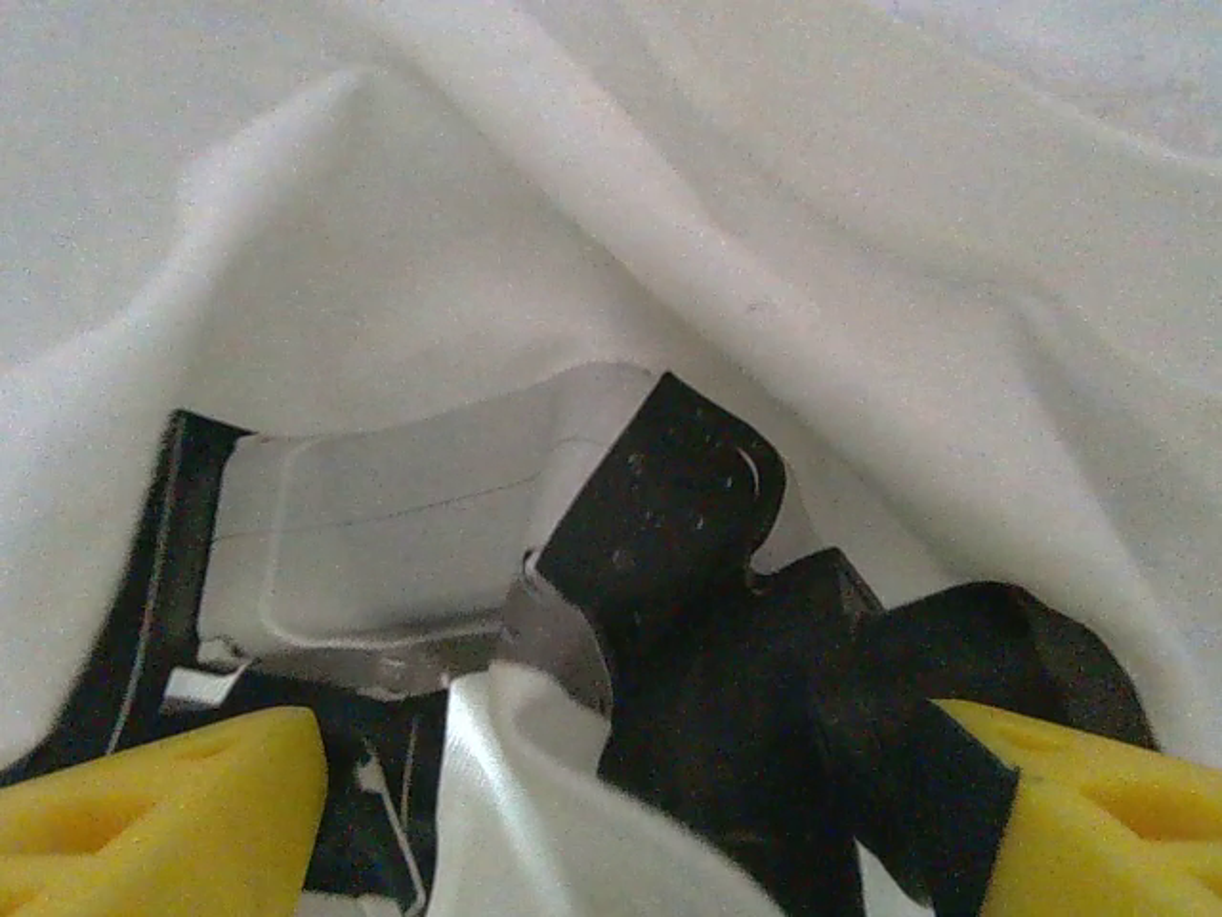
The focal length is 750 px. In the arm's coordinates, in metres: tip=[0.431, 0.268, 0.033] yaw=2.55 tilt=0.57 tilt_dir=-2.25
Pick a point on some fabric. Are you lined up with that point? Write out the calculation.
Fabric: at (294, 218)
Spot straight below the gripper: (614, 744)
Gap right in the image ≈ -0.047 m
Gap up in the image ≈ 0.075 m
Image right, in the arm's axes = (cos(yaw), sin(yaw)) = (cos(2.55), sin(2.55)) = (-0.830, 0.558)
Image up, in the arm's axes = (-sin(yaw), cos(yaw)) = (-0.558, -0.830)
Move = gap right × image right + gap up × image up = -0.047 × (-0.830, 0.558) + 0.075 × (-0.558, -0.830) = (-0.003, -0.088) m
New position = tip + move = (0.431, 0.268) + (-0.003, -0.088) = (0.428, 0.180) m
Distance to move = √((-0.003)² + (-0.088)²) = 0.088 m
Lined up (within 0.02 m)? 0.088 ≥ 0.02, so no
